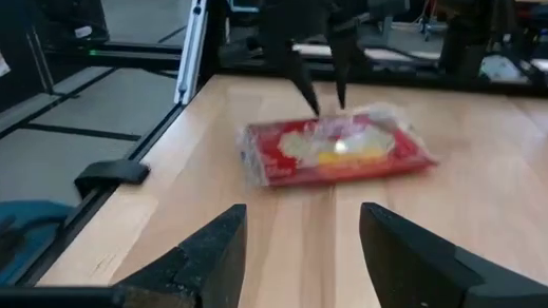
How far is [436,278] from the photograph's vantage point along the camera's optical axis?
0.065m

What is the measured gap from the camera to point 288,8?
0.878ft

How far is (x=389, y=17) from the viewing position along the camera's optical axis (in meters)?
0.294

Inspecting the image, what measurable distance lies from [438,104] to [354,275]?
11.88 inches

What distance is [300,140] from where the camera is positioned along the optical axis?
0.322 m

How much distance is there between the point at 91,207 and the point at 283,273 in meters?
0.160

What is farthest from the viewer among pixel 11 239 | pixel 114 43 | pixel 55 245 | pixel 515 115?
pixel 114 43

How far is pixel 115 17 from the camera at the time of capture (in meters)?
3.309

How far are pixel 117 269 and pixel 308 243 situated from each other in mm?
126

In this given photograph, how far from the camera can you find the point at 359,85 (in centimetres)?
48.0

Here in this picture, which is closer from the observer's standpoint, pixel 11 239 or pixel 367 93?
pixel 11 239

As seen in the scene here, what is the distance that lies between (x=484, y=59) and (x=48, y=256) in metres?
0.538

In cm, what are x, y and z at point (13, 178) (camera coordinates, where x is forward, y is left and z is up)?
(158.3, 123.6, -11.8)

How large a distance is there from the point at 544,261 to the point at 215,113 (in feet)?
1.072

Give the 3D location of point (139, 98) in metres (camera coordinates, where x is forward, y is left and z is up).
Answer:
(2.357, 0.932, 0.384)

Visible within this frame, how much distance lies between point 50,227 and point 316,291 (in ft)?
0.612

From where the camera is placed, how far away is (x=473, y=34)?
0.441 m

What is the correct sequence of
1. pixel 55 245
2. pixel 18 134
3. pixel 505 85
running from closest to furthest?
pixel 55 245
pixel 505 85
pixel 18 134

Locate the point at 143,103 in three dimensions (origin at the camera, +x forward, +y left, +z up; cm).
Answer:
(229.2, 88.4, 33.8)

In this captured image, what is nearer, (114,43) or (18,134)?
(114,43)

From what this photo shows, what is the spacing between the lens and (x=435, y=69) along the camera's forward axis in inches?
19.10

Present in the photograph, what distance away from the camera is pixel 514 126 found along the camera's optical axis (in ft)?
1.279

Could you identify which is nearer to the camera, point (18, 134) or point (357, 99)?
point (357, 99)
